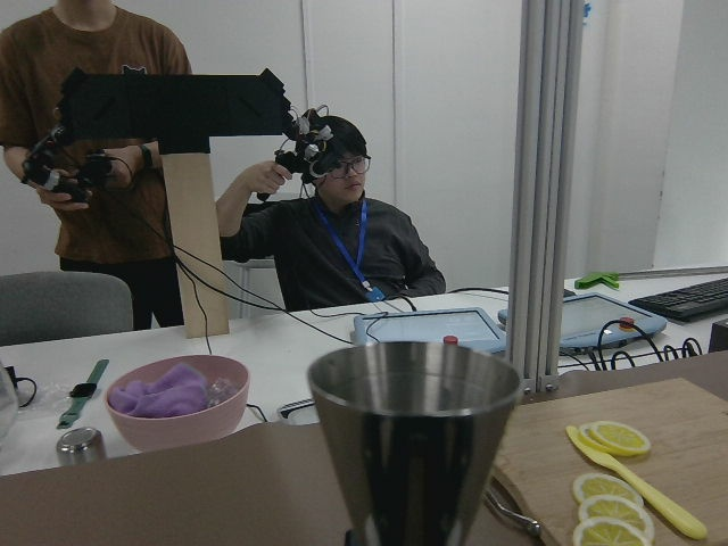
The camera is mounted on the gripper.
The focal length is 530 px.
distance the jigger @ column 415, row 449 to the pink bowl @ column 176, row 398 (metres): 0.603
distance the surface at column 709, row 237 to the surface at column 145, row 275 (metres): 2.330
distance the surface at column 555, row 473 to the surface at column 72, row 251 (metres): 1.348
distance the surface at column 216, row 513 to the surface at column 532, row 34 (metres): 0.575
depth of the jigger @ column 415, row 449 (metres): 0.158
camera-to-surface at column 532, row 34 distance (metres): 0.563
